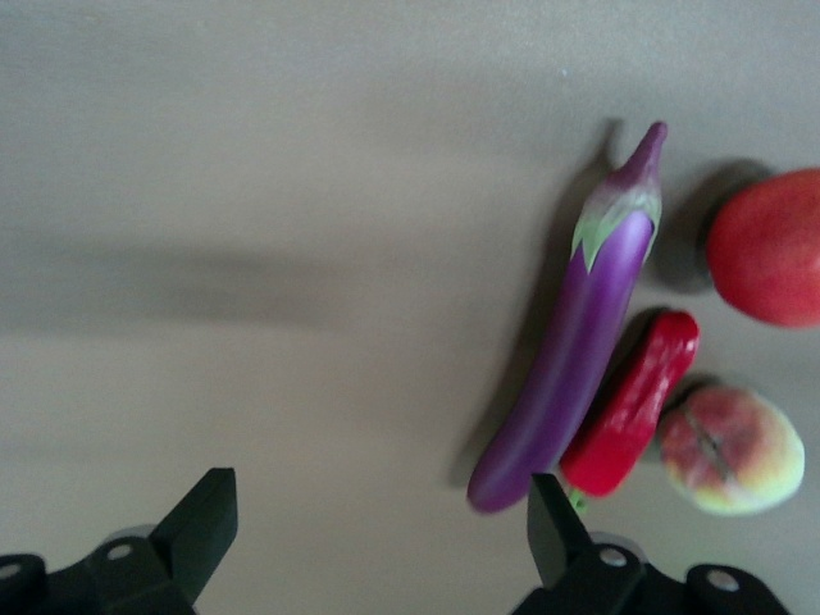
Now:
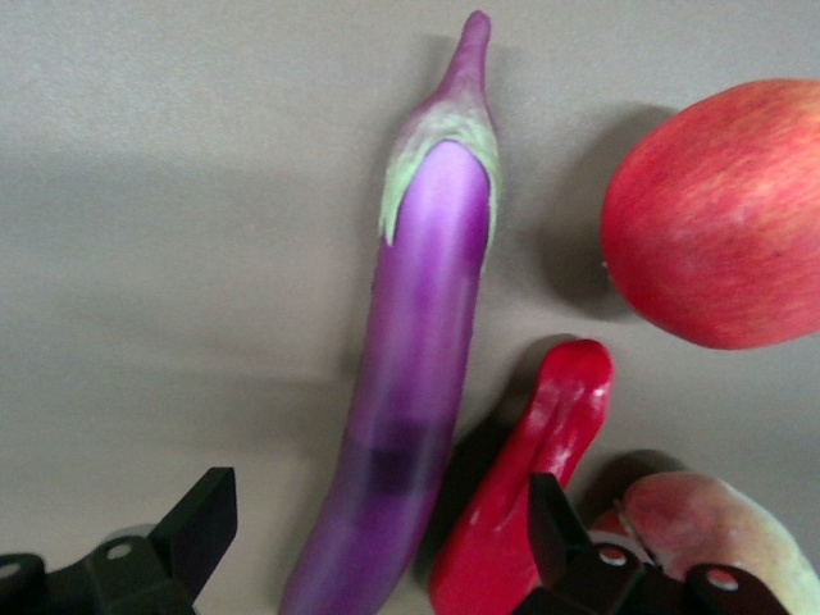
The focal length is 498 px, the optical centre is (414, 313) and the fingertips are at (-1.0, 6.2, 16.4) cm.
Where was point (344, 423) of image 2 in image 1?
[528, 369]
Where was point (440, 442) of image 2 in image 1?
[598, 378]
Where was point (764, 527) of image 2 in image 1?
[778, 419]
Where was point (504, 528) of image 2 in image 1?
[624, 427]
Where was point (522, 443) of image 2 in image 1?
[639, 374]
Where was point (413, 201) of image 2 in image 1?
[610, 247]
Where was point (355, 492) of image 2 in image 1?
[538, 410]
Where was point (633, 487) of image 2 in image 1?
[694, 396]
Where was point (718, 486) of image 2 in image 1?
[751, 396]
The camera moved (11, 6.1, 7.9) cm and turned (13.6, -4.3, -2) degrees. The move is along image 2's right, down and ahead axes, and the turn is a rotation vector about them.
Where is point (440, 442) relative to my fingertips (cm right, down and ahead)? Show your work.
Same point in image 1: (598, 378)
Lens distortion: small
Corrected for the turn = (598, 378) rotated by (-13.6, 4.3, 2) degrees = (651, 517)
Disparity in x = 651 − 440 = 211 px
Pixels from centre = 651 − 414 = 237 px
Depth = (focal length × move right − pixels from centre × move ahead) / disparity = (498 × 11 − 237 × 7.9) / 211 = (5478 − 1872.3) / 211 = 3605.7 / 211 = 17.1 cm
Right of the camera = (x − centre x) × depth / focal length = (440 − 414) × 17.1 / 498 = 0.9 cm
Down from the camera = (y − centre y) × depth / focal length = (442 − 313) × 17.1 / 498 = 4.4 cm
From the fingertips = (right, down, depth) − fingertips = (0.9, 4.4, 17.1) − (-1.0, 6.2, 16.4) = (1.9, -1.8, 0.7) cm
Is that point where the fingertips would close? maybe
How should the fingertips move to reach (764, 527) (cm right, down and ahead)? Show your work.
Same point in image 1: (778, 419)
Lens distortion: small
Corrected for the turn = (778, 419) rotated by (-13.6, 4.3, 2) degrees = (870, 580)
Disparity in x = 870 − 764 = 106 px
Pixels from centre = 870 − 414 = 456 px
Depth = (focal length × move right − pixels from centre × move ahead) / disparity = (498 × 11 − 456 × 7.9) / 106 = (5478 − 3602.4) / 106 = 1875.6 / 106 = 17.7 cm
Right of the camera ≈ 12.6 cm
Down from the camera ≈ 7.7 cm
From the fingertips = (right, down, depth) − fingertips = (12.6, 7.7, 17.7) − (-1.0, 6.2, 16.4) = (13.6, 1.5, 1.3) cm
Is that point where the fingertips would close? no
